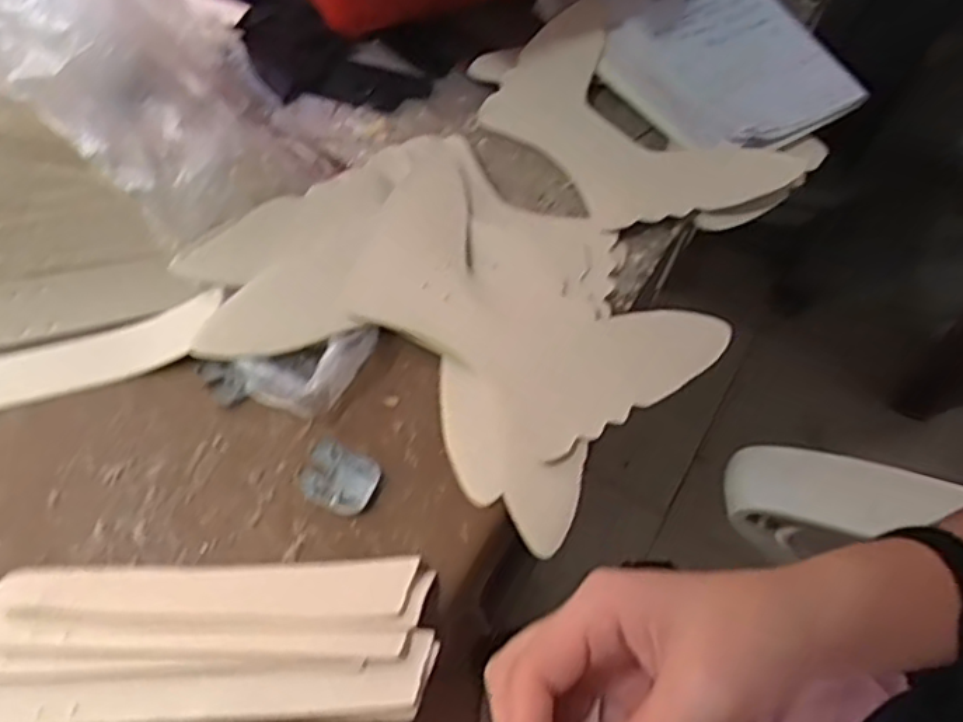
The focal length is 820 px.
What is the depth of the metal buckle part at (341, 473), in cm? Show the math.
Endpoints: (305, 463), (373, 497)
Physical size ~ 3.9 cm
Size in pixels = sqrt((373 - 305)**2 + (497 - 463)**2) = 76 px
Depth = focal length * physical size / size in pixels = 820 * 3.9 / 76 = 42.1 cm
